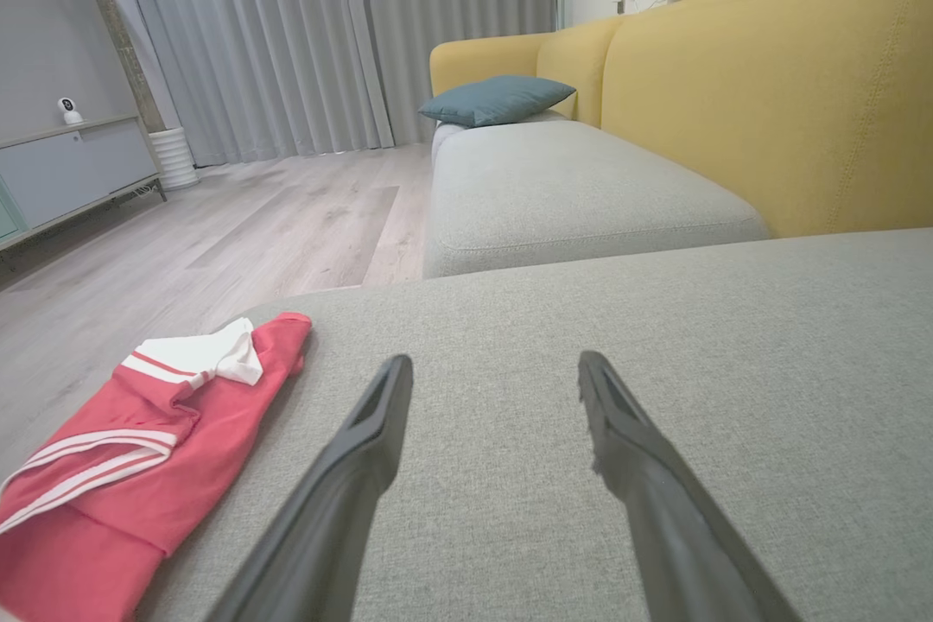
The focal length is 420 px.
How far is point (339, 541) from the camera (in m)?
0.064
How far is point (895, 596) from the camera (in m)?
0.172
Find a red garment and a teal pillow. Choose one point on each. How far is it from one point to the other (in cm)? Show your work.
Red garment: at (131, 459), depth ≈ 22.5 cm
Teal pillow: at (493, 99), depth ≈ 159.7 cm
Offset in the image plane ≈ 97.0 cm
Depth offset = 159.7 - 22.5 = 137.2 cm
Total distance = sqrt(offset in the image plane^2 + depth offset^2) = sqrt(97.0^2 + 137.2^2) = 168.0 cm
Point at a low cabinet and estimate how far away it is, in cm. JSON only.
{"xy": [36, 182], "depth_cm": 171.7}
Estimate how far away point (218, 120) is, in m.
3.342
